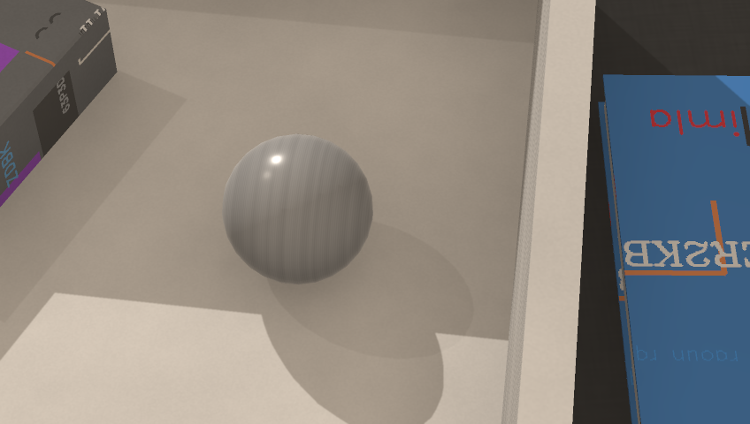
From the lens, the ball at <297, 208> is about 41 centimeters away.
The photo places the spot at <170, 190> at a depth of 46 centimeters.
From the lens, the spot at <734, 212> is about 44 centimeters away.
